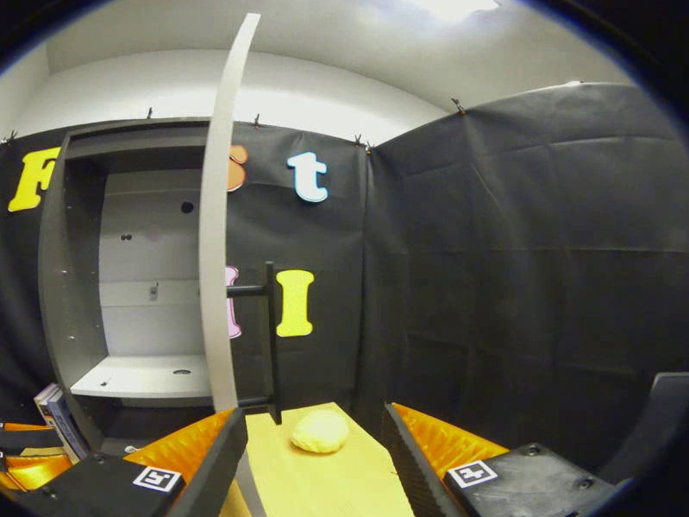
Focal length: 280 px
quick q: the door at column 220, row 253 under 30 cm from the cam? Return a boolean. True
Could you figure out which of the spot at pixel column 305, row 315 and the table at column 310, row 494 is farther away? The spot at pixel column 305, row 315
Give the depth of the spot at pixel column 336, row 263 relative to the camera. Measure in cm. 123.7 cm
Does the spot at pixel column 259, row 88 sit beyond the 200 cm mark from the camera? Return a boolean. False
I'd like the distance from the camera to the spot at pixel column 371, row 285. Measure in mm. 1293 mm
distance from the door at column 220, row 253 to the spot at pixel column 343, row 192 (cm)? 122.5 cm
